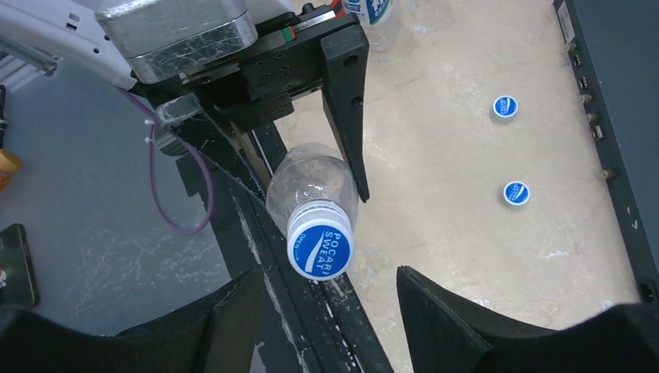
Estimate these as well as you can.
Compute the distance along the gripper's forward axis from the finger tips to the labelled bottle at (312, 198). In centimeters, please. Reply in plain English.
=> Along the gripper's pointing direction, the labelled bottle at (312, 198) lies ahead of the fingertips by 4.4 centimeters.
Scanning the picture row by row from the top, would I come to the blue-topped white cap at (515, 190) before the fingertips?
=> Yes.
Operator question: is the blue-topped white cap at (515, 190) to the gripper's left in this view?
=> no
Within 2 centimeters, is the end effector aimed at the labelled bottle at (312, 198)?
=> yes
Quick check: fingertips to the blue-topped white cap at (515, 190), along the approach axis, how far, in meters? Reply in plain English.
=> The approach depth from the fingertips to the blue-topped white cap at (515, 190) is about 0.207 meters.
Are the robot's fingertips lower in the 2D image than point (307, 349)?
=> No.
